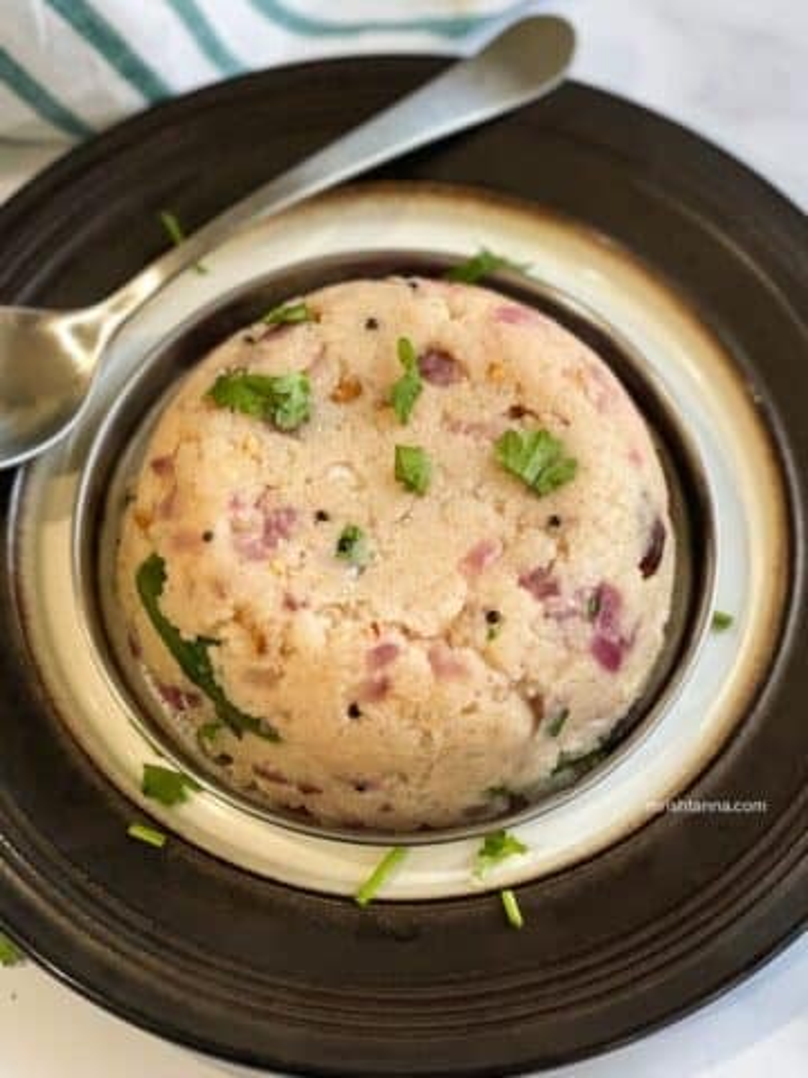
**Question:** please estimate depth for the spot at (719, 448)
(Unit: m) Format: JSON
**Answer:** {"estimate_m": 0.436}

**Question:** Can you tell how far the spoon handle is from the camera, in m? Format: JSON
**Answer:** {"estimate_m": 0.457}

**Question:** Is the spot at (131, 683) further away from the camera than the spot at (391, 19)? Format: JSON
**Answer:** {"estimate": false}

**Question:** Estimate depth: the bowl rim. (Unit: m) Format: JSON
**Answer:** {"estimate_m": 0.454}

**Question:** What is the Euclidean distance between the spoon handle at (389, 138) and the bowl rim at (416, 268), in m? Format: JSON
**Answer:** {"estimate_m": 0.025}

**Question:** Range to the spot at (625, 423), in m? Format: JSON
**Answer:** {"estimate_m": 0.424}

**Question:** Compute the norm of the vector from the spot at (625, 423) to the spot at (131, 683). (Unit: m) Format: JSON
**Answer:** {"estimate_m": 0.095}

